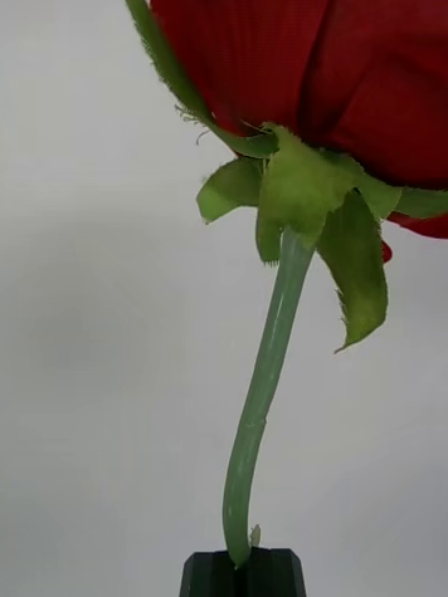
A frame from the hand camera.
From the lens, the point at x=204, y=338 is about 0.262 m away.
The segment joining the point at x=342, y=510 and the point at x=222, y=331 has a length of 0.129 m.
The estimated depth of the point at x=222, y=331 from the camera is 0.261 m.
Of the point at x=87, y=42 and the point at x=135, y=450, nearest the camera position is the point at x=87, y=42.
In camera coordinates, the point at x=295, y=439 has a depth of 0.273 m.
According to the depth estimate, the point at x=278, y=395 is 0.268 m from the camera.
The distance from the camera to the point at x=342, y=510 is 0.281 m.
